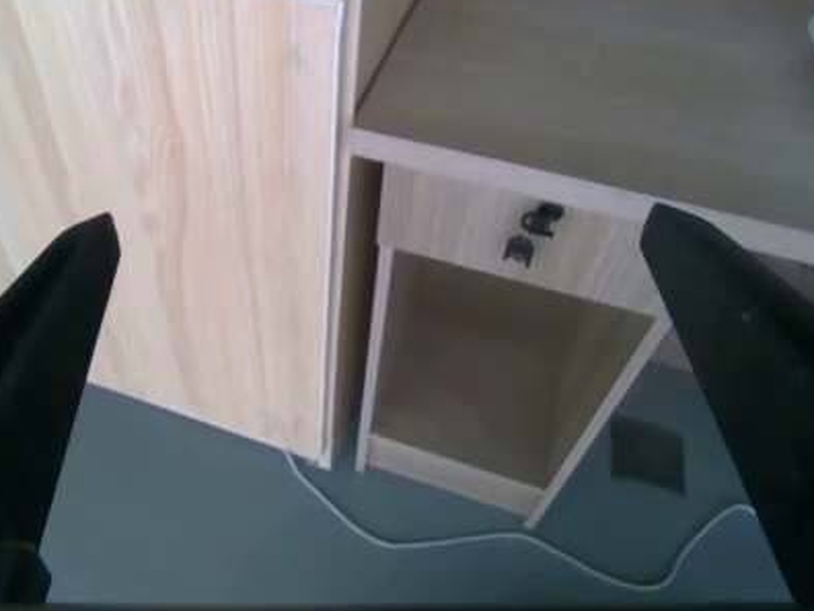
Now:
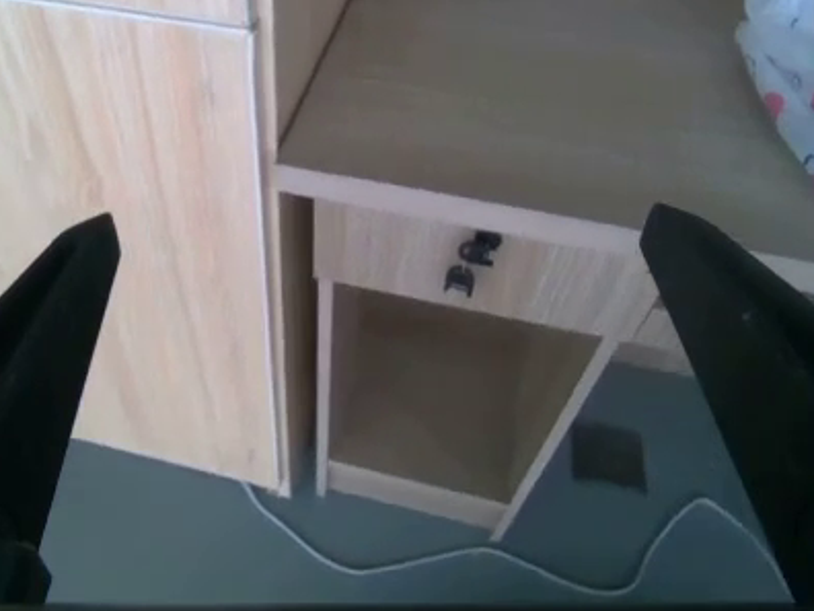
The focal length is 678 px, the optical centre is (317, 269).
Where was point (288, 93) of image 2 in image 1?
[367, 63]
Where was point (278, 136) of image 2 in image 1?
[355, 102]
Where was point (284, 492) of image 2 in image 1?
[325, 464]
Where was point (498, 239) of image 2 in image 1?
[560, 211]
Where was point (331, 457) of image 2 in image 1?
[374, 431]
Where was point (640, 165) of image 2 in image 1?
[704, 148]
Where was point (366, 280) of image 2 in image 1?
[428, 248]
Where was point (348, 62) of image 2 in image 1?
[422, 40]
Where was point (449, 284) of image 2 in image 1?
[508, 254]
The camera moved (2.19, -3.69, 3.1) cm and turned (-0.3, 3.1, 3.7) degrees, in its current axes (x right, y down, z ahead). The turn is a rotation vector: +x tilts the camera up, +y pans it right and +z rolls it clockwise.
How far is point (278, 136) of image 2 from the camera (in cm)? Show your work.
In image 1: (355, 102)
Lens distortion: small
Without the rotation = (355, 102) rotated by (0.3, -3.1, -3.7) degrees = (307, 98)
Disparity in y = 98 − 136 = -38 px
Pixels from centre = 98 − 269 = -171 px
Depth = (focal length × move down − pixels from centre × move ahead) / disparity = (678 × (-3.69) − (-171) × 3.1) / (-38) = (-2501.82 − (-530.1)) / (-38) = -1971.72 / (-38) = 51.9 cm
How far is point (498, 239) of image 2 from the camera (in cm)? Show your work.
In image 1: (560, 211)
Lens distortion: small
Without the rotation = (560, 211) rotated by (0.3, -3.1, -3.7) degrees = (515, 194)
Disparity in y = 194 − 239 = -45 px
Pixels from centre = 194 − 269 = -75 px
Depth = (focal length × move down − pixels from centre × move ahead) / disparity = (678 × (-3.69) − (-75) × 3.1) / (-45) = (-2501.82 − (-232.5)) / (-45) = -2269.32 / (-45) = 50.4 cm
